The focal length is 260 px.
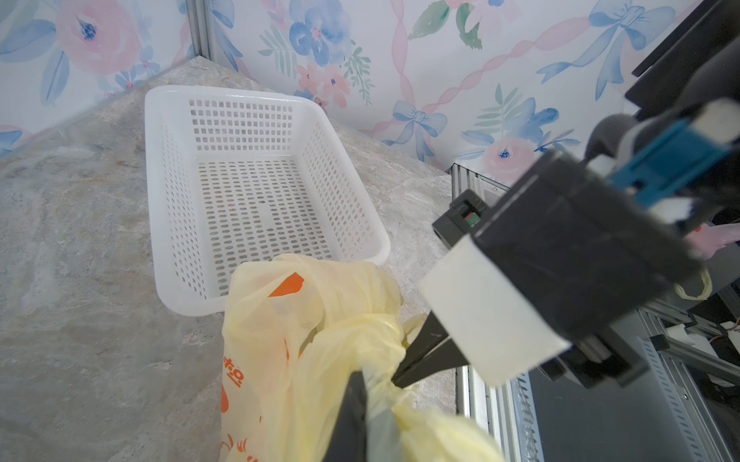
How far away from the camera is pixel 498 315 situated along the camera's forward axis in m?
0.065

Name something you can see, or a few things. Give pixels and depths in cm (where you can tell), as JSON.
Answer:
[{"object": "knot", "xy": [374, 332]}, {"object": "white perforated basket", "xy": [160, 200], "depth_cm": 28.3}]

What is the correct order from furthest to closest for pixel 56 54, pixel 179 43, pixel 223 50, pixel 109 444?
pixel 223 50
pixel 179 43
pixel 56 54
pixel 109 444

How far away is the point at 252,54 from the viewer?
24.90 inches

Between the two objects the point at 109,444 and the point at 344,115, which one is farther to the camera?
the point at 344,115

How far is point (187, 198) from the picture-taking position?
369 mm

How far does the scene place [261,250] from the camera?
0.398m

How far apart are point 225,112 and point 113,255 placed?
0.832 ft

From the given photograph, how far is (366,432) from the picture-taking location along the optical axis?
67mm

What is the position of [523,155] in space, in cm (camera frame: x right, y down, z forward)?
(41.3, -19.3, 67.1)

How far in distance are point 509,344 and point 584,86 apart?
2.359 ft

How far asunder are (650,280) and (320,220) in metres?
0.439

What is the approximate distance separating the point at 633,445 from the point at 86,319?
79.8 cm

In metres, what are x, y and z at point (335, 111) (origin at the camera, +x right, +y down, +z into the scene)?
(-0.077, -0.306, 0.684)

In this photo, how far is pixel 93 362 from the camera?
27.0cm

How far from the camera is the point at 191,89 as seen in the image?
0.390m

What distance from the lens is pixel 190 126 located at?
0.415 metres

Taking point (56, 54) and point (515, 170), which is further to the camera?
point (515, 170)
